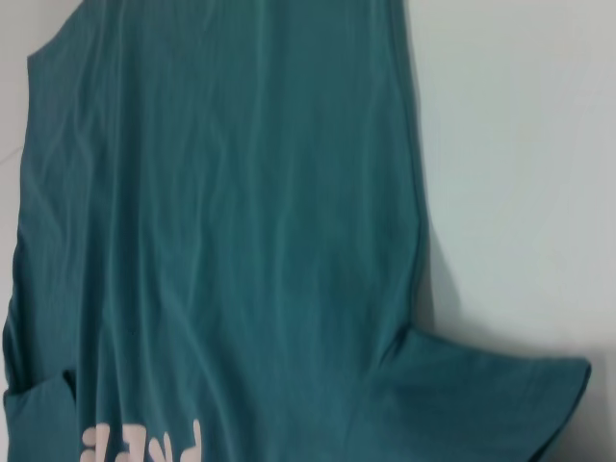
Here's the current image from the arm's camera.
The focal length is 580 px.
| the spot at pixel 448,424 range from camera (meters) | 0.261 |
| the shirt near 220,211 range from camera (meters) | 0.401 |
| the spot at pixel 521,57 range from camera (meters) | 0.272 |
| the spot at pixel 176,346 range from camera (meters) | 0.406 |
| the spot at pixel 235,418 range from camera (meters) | 0.346 |
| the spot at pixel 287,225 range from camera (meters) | 0.349 |
